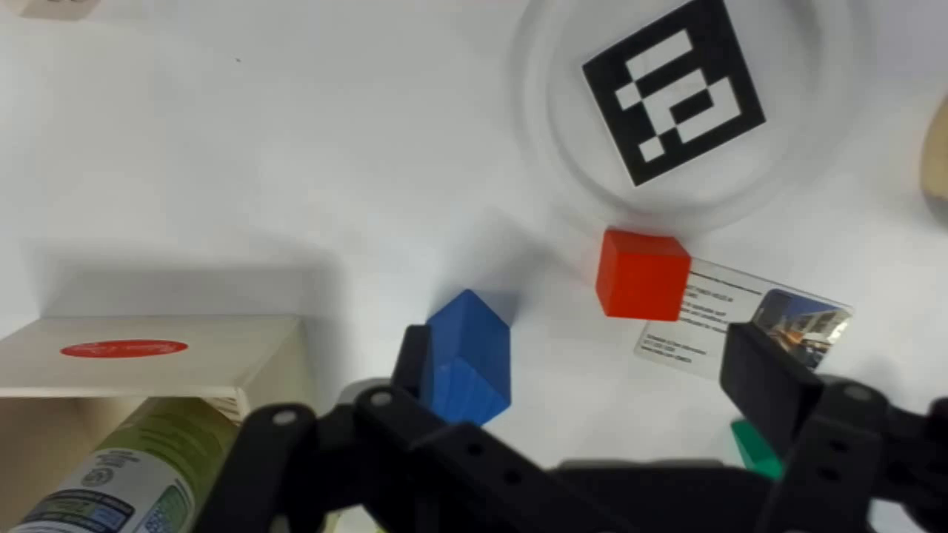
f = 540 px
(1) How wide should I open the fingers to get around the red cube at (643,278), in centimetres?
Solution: The red cube at (643,278): about 3.6 centimetres.
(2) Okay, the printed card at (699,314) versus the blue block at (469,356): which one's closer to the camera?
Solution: Going with the blue block.
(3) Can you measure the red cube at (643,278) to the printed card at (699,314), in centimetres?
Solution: It's about 5.5 centimetres.
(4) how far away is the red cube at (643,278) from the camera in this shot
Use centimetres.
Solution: I'd say 21.3 centimetres.
